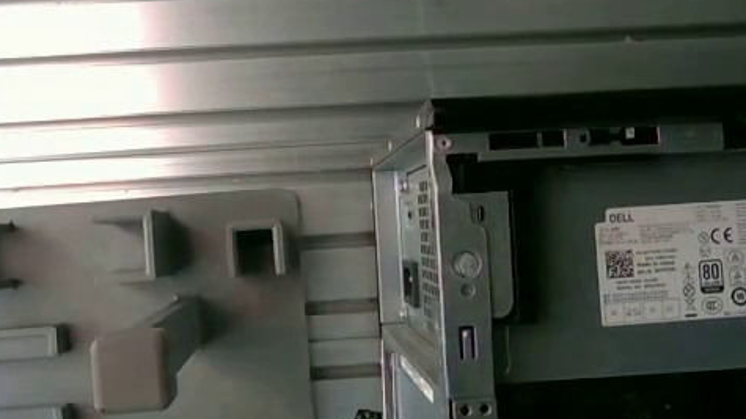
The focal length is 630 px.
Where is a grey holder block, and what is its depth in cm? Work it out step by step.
Location: (138, 360)
Edges: (144, 324), (150, 410)
Size in pixels = √((150 - 144)² + (410 - 324)²) = 86 px
True size ≈ 3.2 cm
Distance = focal length · true size / size in pixels = 630 · 3.2 / 86 = 23.4 cm
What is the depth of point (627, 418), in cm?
36.1
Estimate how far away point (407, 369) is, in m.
0.282
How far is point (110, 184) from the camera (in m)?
0.379
